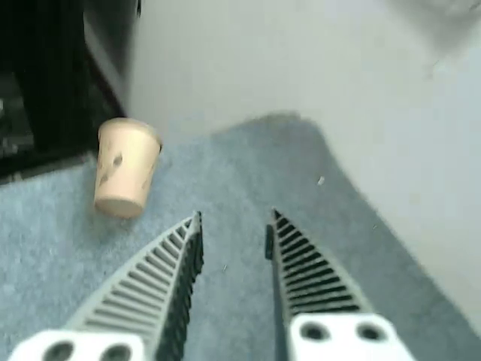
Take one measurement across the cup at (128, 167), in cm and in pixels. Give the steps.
Actual span: about 5.8 cm
Opposite edges: (97, 166), (154, 169)
Span in the image = sqrt((154 - 97)^2 + (169 - 166)^2) = 57 px
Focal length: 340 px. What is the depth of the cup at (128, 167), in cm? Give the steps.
Distance = focal length * actual span / span in the image = 340 * 5.8 / 57 = 34.6 cm
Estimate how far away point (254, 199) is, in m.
0.44
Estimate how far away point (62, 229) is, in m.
0.35
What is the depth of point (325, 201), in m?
0.47
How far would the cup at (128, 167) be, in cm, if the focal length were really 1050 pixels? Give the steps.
Distance = focal length * actual span / span in the image = 1050 * 5.8 / 57 = 106.8 cm
